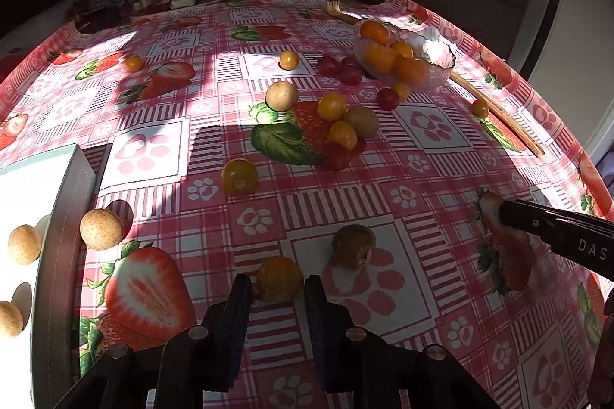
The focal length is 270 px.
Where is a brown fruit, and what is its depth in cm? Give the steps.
Pixel: (353, 242)
Opposite edges: (344, 266), (360, 225)
Size in pixels = √((360 - 344)² + (266 - 225)²) = 44 px
Actual size ≈ 2.2 cm
Distance = focal length × actual size / size in pixels = 270 × 2.2 / 44 = 13.5 cm
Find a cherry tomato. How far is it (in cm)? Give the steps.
Pixel: (240, 176)
Opposite edges: (237, 158), (241, 194)
Size in pixels = √((241 - 237)² + (194 - 158)²) = 36 px
Actual size ≈ 2.1 cm
Distance = focal length × actual size / size in pixels = 270 × 2.1 / 36 = 15.8 cm
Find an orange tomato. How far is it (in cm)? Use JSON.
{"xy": [374, 30], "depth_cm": 23.2}
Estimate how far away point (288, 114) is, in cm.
20.4
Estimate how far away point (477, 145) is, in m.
0.20
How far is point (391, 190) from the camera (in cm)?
16.4
